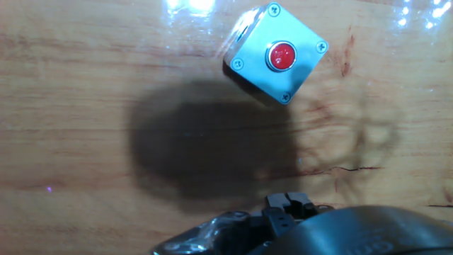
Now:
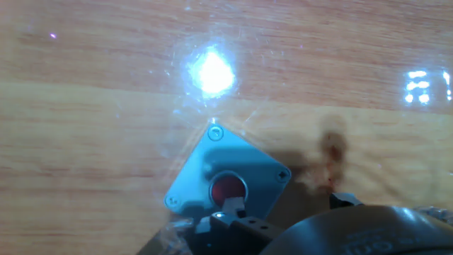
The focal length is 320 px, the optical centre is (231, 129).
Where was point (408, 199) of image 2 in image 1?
[403, 82]
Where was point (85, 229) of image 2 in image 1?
[150, 97]
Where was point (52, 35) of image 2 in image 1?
out of view
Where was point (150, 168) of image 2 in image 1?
[202, 48]
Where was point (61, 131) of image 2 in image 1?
[127, 11]
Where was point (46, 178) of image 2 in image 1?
[115, 53]
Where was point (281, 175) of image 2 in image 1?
[320, 47]
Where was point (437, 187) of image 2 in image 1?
[427, 73]
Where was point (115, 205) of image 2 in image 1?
[173, 78]
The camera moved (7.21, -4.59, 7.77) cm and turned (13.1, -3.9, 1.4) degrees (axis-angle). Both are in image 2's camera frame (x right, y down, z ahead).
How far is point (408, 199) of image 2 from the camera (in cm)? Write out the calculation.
In image 1: (403, 82)
Lens distortion: small
Corrected for the turn = (403, 82) rotated by (-13.1, 3.9, -1.4) degrees = (430, 151)
Shift in y = 151 - 199 = -48 px
Pixels from centre = 151 - 129 = 22 px
Depth = (focal length · move down - pixels from centre · move ahead) / shift = (320 · (-4.59) - 22 · 7.77) / (-48) = (-1468.8 - 170.94) / (-48) = -1639.74 / (-48) = 34.2 cm
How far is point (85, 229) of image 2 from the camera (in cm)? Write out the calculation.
In image 1: (150, 97)
Lens distortion: small
Corrected for the turn = (150, 97) rotated by (-13.1, 3.9, -1.4) degrees = (173, 172)
Shift in x = 173 - 85 = 88 px
Pixels from centre = 173 - 231 = -58 px
Depth = (focal length · move right - pixels from centre · move ahead) / shift = (320 · 7.21 - (-58) · 7.77) / 88 = (2307.2 - (-450.66)) / 88 = 2757.86 / 88 = 31.3 cm
